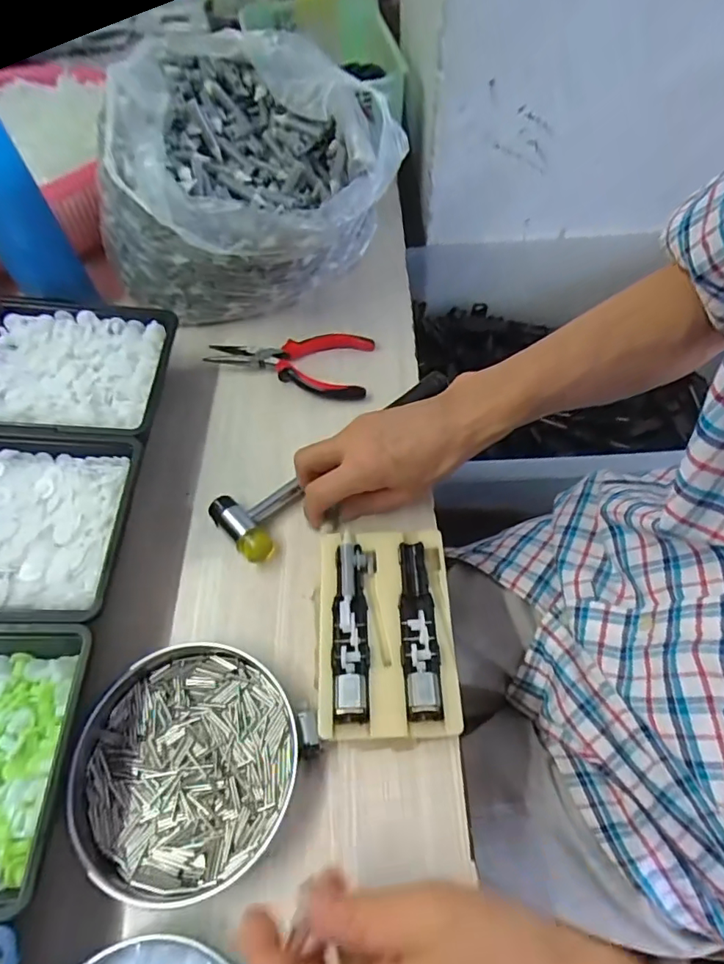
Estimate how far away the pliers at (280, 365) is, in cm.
49.7
